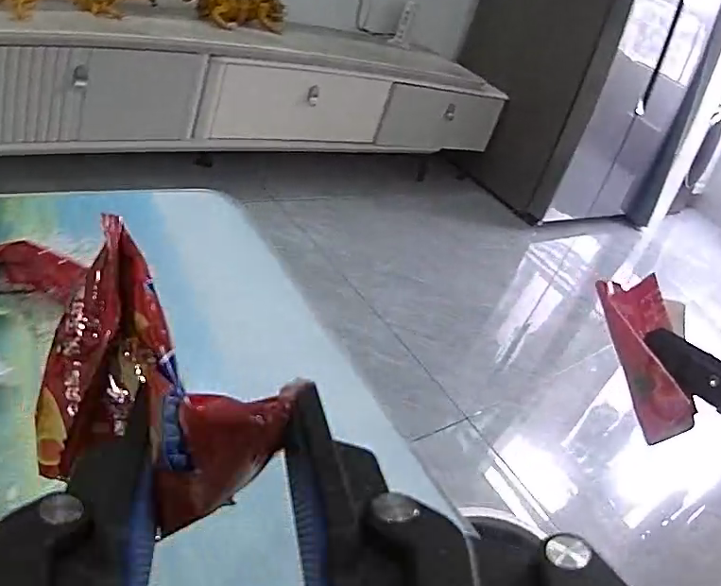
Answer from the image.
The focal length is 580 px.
Question: Pixel (398, 437) — depth? Use centimetres.
Answer: Approx. 38.7 cm

Question: Pixel (61, 47) — depth? Use centimetres.
Answer: Approx. 101.3 cm

Question: Pixel (62, 301) — depth? Use centimetres.
Answer: Approx. 35.6 cm

Question: Pixel (676, 71) — depth? Use centimetres.
Answer: Approx. 208.7 cm

Question: Pixel (198, 409) — depth? Use centimetres.
Answer: Approx. 10.9 cm

